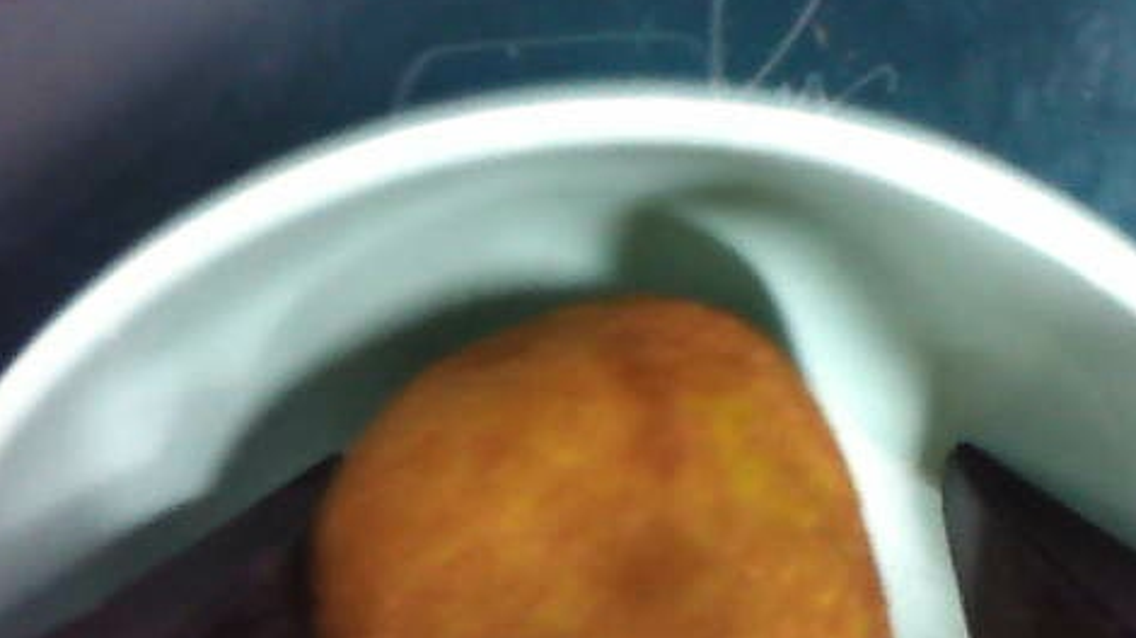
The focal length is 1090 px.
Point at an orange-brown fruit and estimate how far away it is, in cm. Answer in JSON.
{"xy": [612, 559], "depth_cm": 8.7}
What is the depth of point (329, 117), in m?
0.14
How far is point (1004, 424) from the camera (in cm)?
11.3
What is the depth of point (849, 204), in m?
0.10
